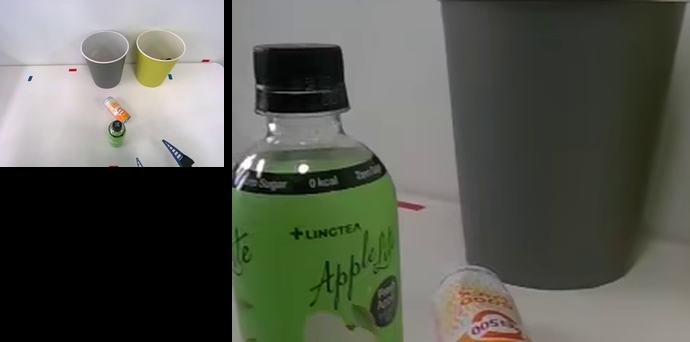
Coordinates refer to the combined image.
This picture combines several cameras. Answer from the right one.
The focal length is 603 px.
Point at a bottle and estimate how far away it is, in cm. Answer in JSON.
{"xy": [318, 310], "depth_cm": 20.8}
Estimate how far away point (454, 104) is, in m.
0.491
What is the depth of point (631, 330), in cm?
44.0
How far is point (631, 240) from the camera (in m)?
0.520
